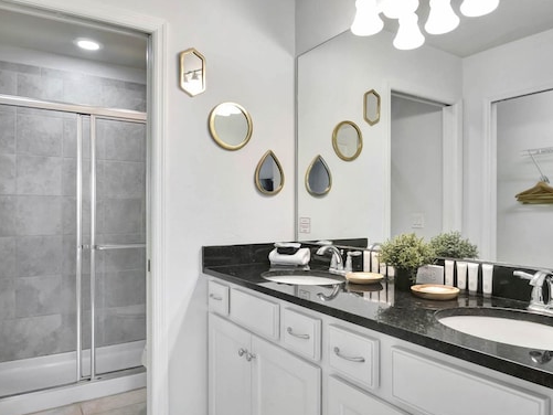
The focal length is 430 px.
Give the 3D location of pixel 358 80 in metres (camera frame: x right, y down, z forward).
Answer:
(0.43, -0.66, 2.20)

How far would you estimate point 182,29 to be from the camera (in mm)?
2207

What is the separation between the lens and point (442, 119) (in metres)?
1.76

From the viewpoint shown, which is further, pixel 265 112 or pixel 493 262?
pixel 265 112

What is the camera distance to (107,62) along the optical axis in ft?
9.61

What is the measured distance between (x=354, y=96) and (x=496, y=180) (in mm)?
933

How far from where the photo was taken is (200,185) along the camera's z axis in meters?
2.25

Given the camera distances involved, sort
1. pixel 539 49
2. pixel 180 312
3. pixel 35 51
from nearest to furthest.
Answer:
pixel 539 49
pixel 180 312
pixel 35 51

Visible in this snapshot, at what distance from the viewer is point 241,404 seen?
1.86 metres

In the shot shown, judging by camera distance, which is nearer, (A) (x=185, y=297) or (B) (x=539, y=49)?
(B) (x=539, y=49)

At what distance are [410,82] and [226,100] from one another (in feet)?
3.19

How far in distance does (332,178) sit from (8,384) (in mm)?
2397

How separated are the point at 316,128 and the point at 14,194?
2.16m

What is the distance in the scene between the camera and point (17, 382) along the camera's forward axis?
283 cm

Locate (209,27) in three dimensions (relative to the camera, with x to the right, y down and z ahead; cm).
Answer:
(-36, -97, 229)

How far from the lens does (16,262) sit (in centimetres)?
308

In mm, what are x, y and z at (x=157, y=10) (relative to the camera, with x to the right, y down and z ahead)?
(-591, -980, 2140)

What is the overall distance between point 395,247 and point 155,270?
1.17m

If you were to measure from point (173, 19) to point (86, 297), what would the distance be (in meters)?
2.07

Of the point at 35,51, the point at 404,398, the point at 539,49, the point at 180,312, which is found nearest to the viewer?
the point at 404,398

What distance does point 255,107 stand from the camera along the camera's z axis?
244 cm

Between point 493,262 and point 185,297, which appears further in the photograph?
point 185,297

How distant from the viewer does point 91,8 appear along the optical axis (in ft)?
6.48
